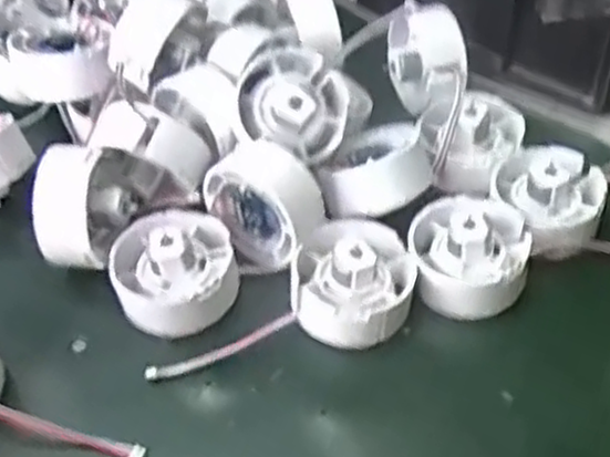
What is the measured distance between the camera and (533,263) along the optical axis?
397mm

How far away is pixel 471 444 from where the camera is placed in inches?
13.12

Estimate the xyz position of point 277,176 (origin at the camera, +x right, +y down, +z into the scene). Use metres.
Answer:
(-0.012, -0.023, 0.378)

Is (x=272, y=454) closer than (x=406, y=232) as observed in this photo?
Yes

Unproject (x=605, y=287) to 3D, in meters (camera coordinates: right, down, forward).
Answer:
(0.140, 0.027, 0.389)

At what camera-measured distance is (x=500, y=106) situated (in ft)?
1.472

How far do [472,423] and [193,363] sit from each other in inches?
4.76

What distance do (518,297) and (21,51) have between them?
274 millimetres

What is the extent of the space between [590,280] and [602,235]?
29 millimetres

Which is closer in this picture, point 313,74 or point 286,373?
point 286,373

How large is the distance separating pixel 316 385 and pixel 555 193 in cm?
14.6

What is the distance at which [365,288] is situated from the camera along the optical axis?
37.3 cm

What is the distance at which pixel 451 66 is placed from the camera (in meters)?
0.449

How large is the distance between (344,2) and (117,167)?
19.1cm

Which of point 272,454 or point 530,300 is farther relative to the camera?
point 530,300

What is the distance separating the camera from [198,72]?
444 millimetres

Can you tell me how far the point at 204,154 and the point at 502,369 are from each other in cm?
17.3

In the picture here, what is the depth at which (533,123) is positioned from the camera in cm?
43.0

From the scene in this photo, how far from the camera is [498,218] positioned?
0.403 m

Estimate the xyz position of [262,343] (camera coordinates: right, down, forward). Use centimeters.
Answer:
(-1.8, 5.0, 37.2)

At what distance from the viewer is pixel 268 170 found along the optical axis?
38.0 cm
